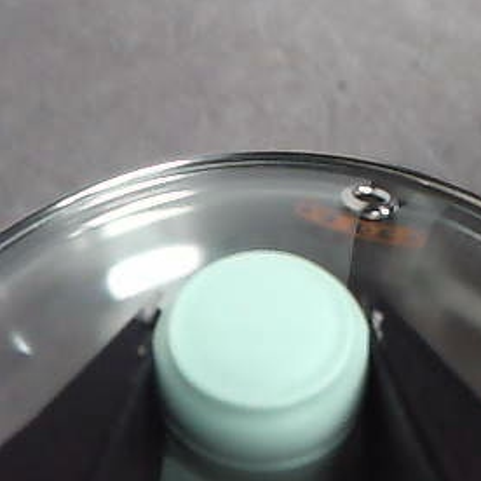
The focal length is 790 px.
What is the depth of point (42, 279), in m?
0.177
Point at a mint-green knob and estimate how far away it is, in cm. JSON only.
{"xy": [262, 337], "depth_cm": 10.9}
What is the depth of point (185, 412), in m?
0.104
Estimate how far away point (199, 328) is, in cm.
11.0
